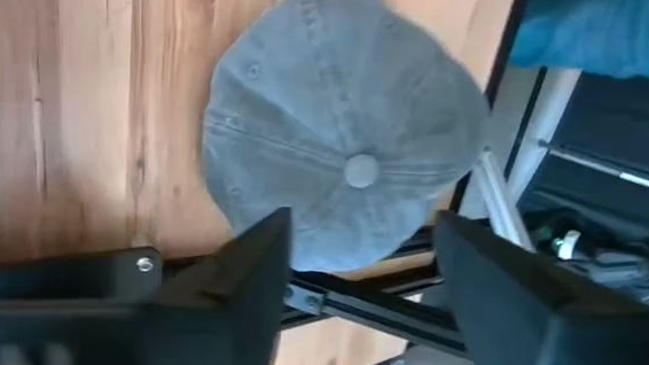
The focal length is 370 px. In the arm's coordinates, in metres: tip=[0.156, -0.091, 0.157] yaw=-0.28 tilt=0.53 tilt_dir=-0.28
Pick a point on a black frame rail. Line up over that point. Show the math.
Black frame rail: pixel (106, 270)
Spot straight below the gripper: (243, 131)
Gap right in the picture: about -0.085 m
Gap up in the picture: about -0.081 m
Picture right, in the arm's axes = (cos(yaw), sin(yaw)) = (cos(-0.28), sin(-0.28)) = (0.961, -0.276)
Picture up, in the arm's axes = (-sin(yaw), cos(yaw)) = (0.276, 0.961)
Move = gap right * picture right + gap up * picture up = -0.085 * (0.961, -0.276) + (-0.081) * (0.276, 0.961) = (-0.104, -0.054) m
Target = tip + move = (0.156, -0.091) + (-0.104, -0.054) = (0.052, -0.145) m
Length of the move = sqrt((-0.104)^2 + (-0.054)^2) = 0.117 m
Lined up before moving (within 0.02 m)? 0.117 >= 0.02, so no
